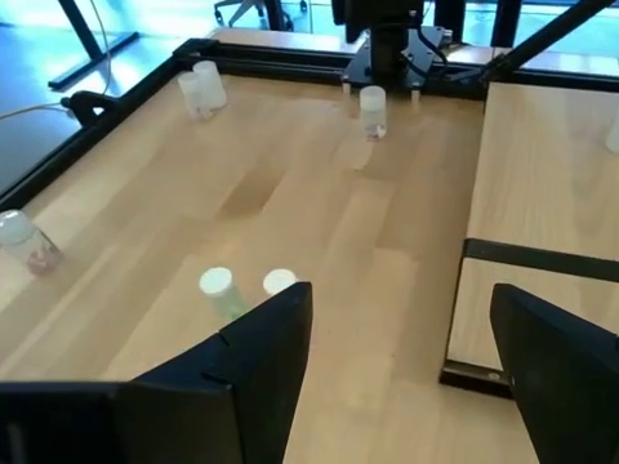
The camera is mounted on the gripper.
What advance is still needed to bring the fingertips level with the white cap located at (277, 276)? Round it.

Approximately 8 in.

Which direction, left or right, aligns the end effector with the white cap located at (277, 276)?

That's left.

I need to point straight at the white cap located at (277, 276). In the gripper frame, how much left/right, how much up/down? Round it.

It's 3 in to the left and 4 in down in the gripper's frame.

